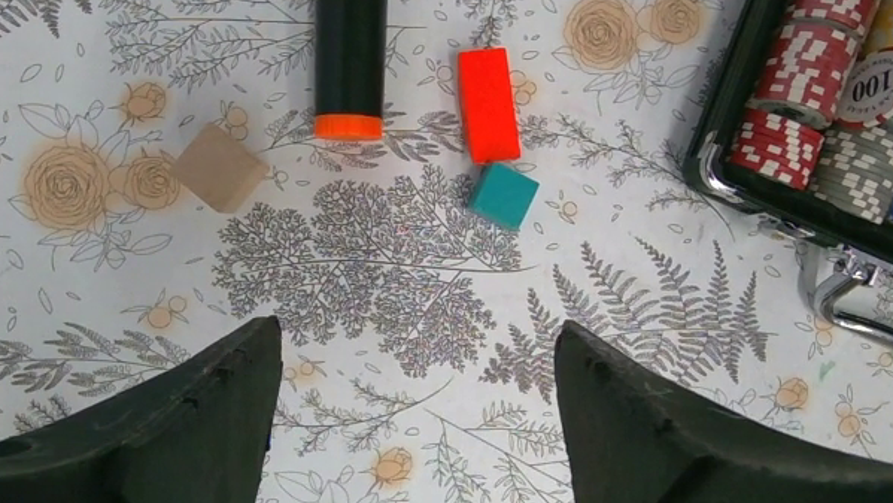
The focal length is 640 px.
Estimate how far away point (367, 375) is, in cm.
32.9
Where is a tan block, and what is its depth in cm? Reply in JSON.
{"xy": [221, 172], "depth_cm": 29.0}
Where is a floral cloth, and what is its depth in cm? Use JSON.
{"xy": [63, 23], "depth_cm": 31.0}
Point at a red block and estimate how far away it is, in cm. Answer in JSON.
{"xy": [492, 138], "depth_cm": 31.3}
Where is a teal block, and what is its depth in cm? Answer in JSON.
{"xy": [506, 190], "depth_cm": 30.6}
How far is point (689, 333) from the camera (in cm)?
34.3
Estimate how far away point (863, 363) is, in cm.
35.2
